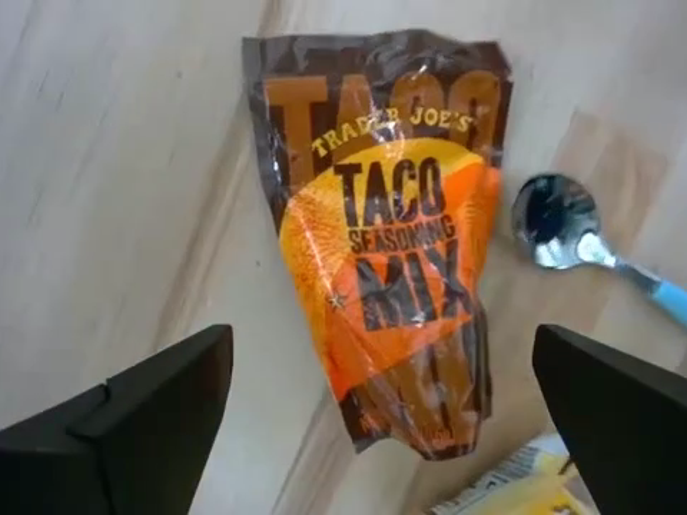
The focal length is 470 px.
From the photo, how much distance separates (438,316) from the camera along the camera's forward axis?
12.6cm

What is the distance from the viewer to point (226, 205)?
0.137 metres

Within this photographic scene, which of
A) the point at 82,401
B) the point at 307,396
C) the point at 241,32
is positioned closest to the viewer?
the point at 82,401

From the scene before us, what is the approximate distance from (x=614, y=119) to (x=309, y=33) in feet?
0.342

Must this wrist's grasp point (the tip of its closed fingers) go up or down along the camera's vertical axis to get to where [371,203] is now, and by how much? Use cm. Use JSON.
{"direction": "up", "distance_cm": 3.5}

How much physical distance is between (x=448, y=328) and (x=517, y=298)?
0.151 feet

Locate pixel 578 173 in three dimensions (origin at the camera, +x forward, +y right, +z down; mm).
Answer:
(155, 79, -28)

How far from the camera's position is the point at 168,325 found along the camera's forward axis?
0.458 ft

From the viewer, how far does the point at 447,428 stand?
0.125 m

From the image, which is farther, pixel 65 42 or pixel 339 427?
pixel 339 427

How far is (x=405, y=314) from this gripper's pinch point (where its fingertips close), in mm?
17

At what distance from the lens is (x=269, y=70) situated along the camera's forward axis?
0.433 feet

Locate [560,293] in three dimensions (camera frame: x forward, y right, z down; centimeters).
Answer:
(16.2, 7.6, 1.3)

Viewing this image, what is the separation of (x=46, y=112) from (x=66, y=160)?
1.3 centimetres

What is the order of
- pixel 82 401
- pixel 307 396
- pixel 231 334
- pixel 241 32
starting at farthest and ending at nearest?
pixel 307 396
pixel 241 32
pixel 231 334
pixel 82 401

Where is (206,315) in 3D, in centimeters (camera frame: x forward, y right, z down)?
(14.1, -4.2, 1.8)

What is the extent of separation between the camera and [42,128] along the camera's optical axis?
12.5cm

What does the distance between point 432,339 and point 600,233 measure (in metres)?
0.076

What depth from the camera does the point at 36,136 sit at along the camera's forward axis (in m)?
0.125

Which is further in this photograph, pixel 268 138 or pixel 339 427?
pixel 339 427

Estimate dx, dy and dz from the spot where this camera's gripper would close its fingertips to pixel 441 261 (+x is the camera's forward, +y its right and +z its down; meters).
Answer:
(0.020, 0.017, -0.019)

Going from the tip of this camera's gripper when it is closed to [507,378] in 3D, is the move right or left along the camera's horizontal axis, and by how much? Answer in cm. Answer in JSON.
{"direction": "right", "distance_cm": 4.8}

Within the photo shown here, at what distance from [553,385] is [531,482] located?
0.213 ft

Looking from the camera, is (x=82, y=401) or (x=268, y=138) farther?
(x=268, y=138)

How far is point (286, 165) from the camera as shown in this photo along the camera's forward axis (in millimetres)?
130

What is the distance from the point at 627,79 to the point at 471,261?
8.5cm

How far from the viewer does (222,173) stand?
0.135 meters
